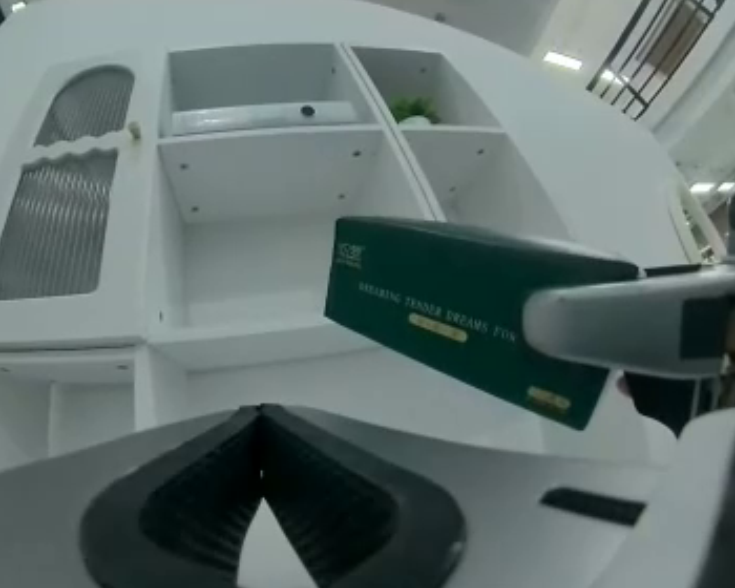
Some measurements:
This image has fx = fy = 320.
What is the distance between the surface at [479, 290] and the pack at [469, 313], measured point to point, in mm?

around 12 mm

What is the distance between the surface at [362, 95] and the surface at [364, 187], measured point to point, in mm?

around 184 mm

What is the distance between the surface at [330, 206] and the surface at [276, 5], measured point to point, in mm?

around 1257 mm

